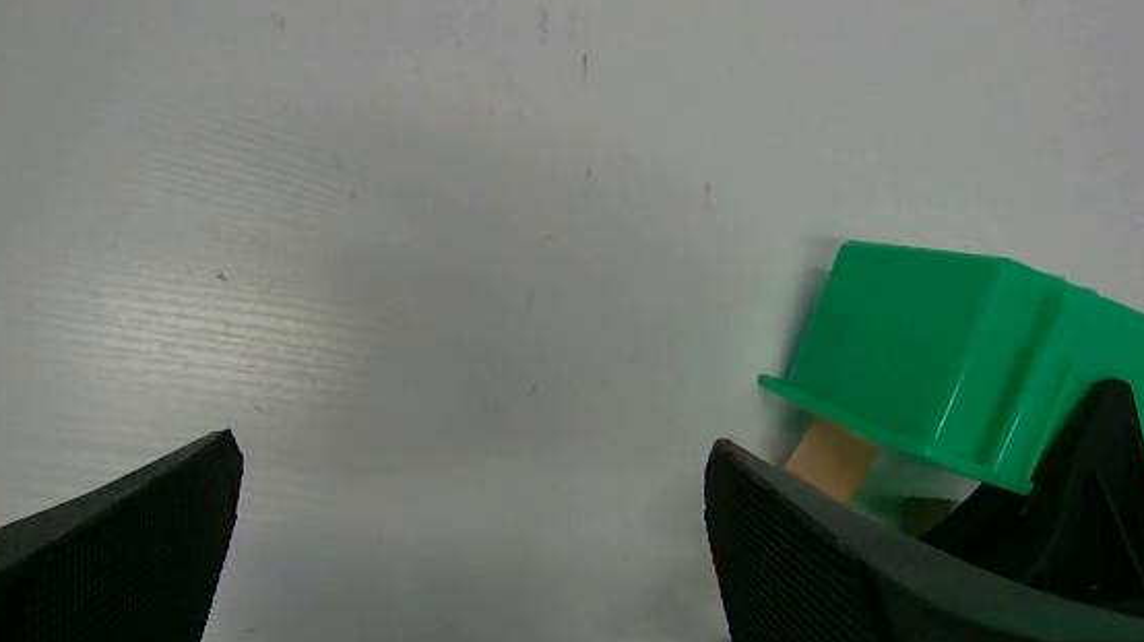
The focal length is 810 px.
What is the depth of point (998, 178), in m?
0.46
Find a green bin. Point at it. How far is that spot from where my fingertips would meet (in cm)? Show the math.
Where the fingertips would meet: pixel (466, 448), depth ≈ 14.9 cm
Green bin: pixel (952, 358), depth ≈ 30.1 cm
Forward = object depth − fingertip depth = 30.1 − 14.9 = 15.2 cm
Right of the fingertips ≈ 17.6 cm
Down from the fingertips ≈ -1.5 cm
Total distance = √(forward² + right² + down²) = √(15.2² + 17.6² + (-1.5)²) = 23.3 cm
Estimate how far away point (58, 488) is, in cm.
30.4
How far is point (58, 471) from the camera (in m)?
0.30
